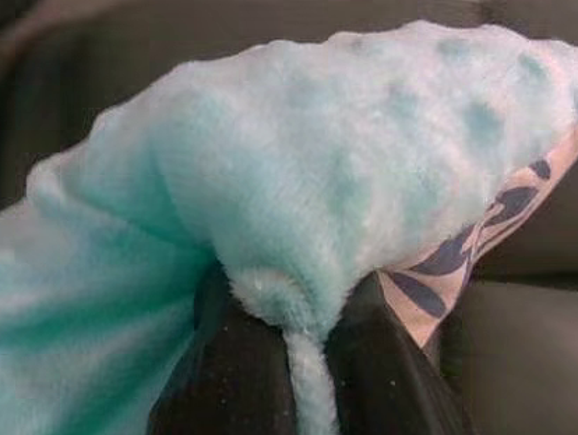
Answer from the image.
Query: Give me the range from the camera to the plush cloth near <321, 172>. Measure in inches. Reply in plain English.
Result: The plush cloth near <321, 172> sits about 3.1 in away.
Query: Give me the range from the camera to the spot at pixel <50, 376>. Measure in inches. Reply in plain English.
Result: The spot at pixel <50, 376> sits about 3.5 in away.
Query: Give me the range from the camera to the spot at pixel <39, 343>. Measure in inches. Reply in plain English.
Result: The spot at pixel <39, 343> sits about 3.6 in away.
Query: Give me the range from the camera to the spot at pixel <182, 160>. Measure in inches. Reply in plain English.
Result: The spot at pixel <182, 160> sits about 3.4 in away.
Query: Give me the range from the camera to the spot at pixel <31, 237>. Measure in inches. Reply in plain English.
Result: The spot at pixel <31, 237> sits about 4.1 in away.
